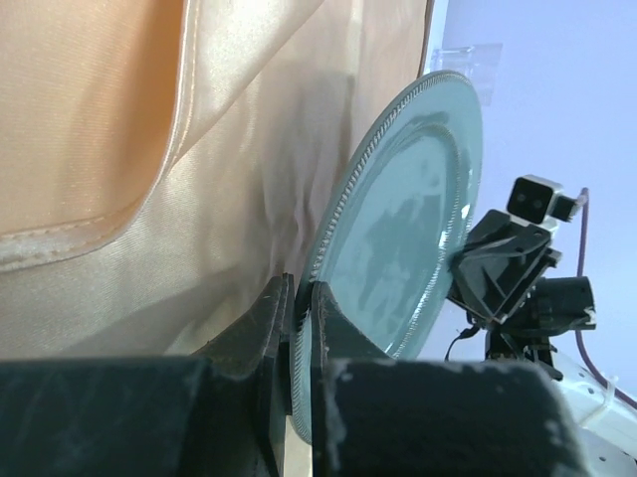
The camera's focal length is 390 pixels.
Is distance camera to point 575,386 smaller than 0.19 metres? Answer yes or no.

no

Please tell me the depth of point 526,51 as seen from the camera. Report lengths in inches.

26 inches

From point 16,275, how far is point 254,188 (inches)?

4 inches

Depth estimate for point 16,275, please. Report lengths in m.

0.08 metres

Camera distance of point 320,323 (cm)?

10 centimetres

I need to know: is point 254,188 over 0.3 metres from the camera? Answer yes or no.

no

